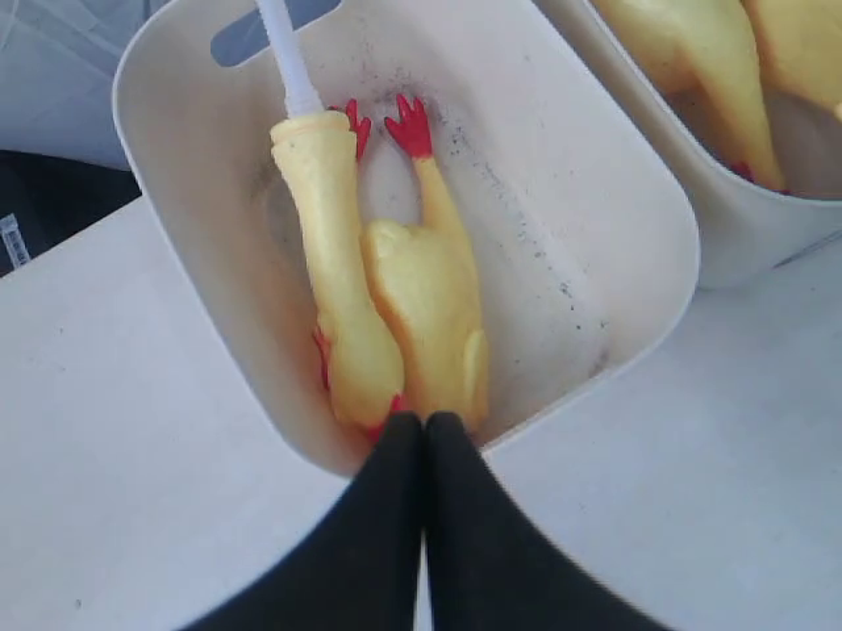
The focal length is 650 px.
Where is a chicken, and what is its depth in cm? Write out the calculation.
Pixel: (317, 150)
Opposite edges: (317, 113), (361, 428)
Apparent span = √((361 - 317)² + (428 - 113)²) = 318 px
True span ≈ 14.2 cm
Distance from the camera = focal length × true span / apparent span = 650 × 14.2 / 318 = 29.0 cm
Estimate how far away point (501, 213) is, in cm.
40.0
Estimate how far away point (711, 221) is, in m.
0.287
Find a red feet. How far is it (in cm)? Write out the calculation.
Pixel: (411, 132)
Opposite edges: (389, 129), (428, 123)
Apparent span = √((428 - 389)² + (129 - 123)²) = 39 px
True span ≈ 2.5 cm
Distance from the camera = focal length × true span / apparent span = 650 × 2.5 / 39 = 41.7 cm
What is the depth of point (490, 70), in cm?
33.7
